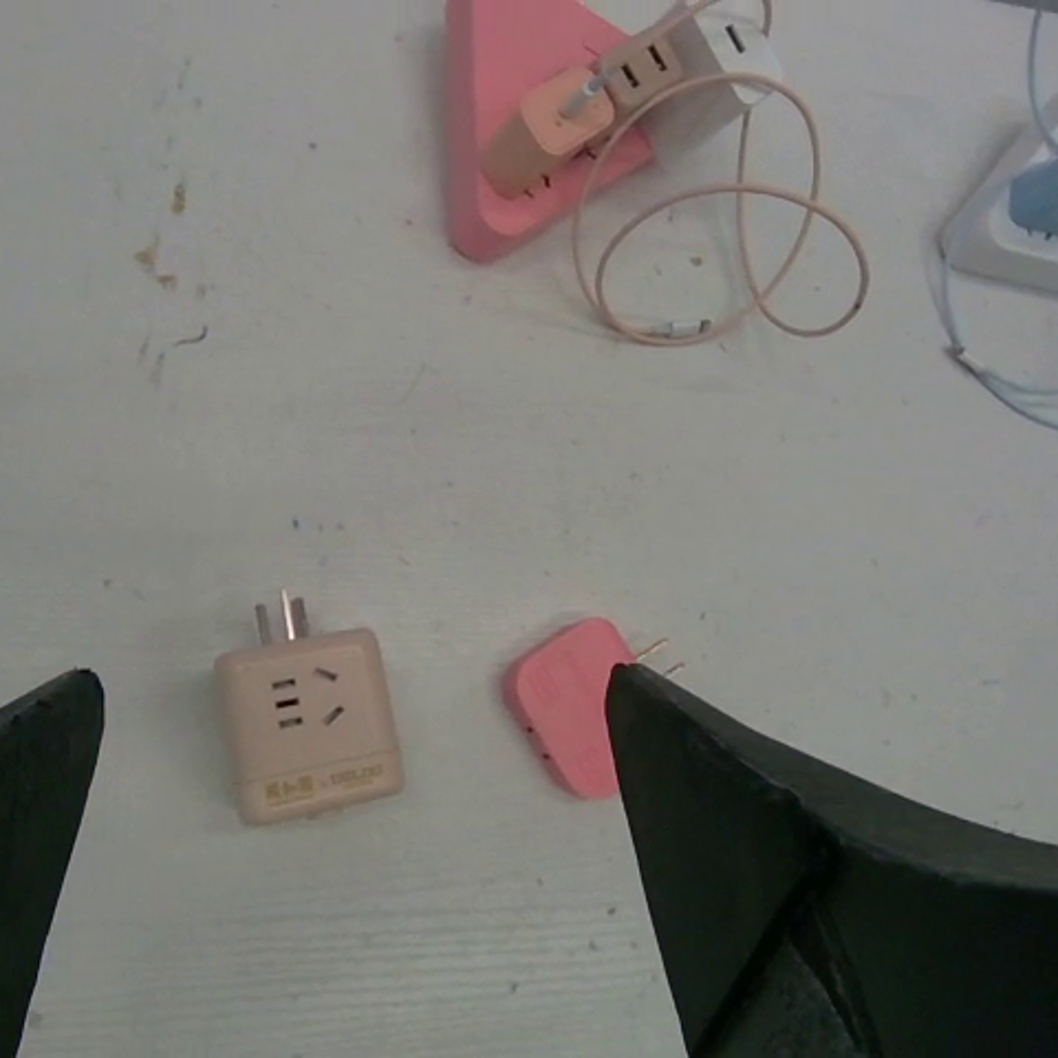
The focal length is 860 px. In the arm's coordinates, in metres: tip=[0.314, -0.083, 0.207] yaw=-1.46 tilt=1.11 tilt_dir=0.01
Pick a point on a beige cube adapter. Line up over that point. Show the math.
Beige cube adapter: at (309, 717)
Going straight down, the gripper lands at: (285, 715)
Error right in the picture ≈ 0.008 m
Error up in the picture ≈ -0.001 m
Picture right, in the arm's axes = (cos(yaw), sin(yaw)) = (cos(-1.46), sin(-1.46)) = (0.111, -0.994)
Picture up, in the arm's axes = (-sin(yaw), cos(yaw)) = (0.994, 0.111)
Move = error right · picture right + error up · picture up = 0.008 · (0.111, -0.994) + (-0.001) · (0.994, 0.111) = (0.000, -0.008) m
New position = tip + move = (0.314, -0.083) + (0.000, -0.008) = (0.314, -0.091) m
Length of the move = √(0.000² + (-0.008)²) = 0.008 m
Lined up to begin with (within 0.02 m)? 0.008 < 0.02, so yes
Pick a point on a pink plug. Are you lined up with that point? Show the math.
Pink plug: at (554, 684)
Going straight down, the gripper lands at: (285, 715)
Error right in the picture ≈ 0.111 m
Error up in the picture ≈ 0.016 m
Picture right, in the arm's axes = (cos(yaw), sin(yaw)) = (cos(-1.46), sin(-1.46)) = (0.111, -0.994)
Picture up, in the arm's axes = (-sin(yaw), cos(yaw)) = (0.994, 0.111)
Move = error right · picture right + error up · picture up = 0.111 · (0.111, -0.994) + 0.016 · (0.994, 0.111) = (0.028, -0.109) m
New position = tip + move = (0.314, -0.083) + (0.028, -0.109) = (0.342, -0.192) m
Length of the move = √(0.028² + (-0.109)²) = 0.113 m
Lined up (within 0.02 m)? 0.113 ≥ 0.02, so no
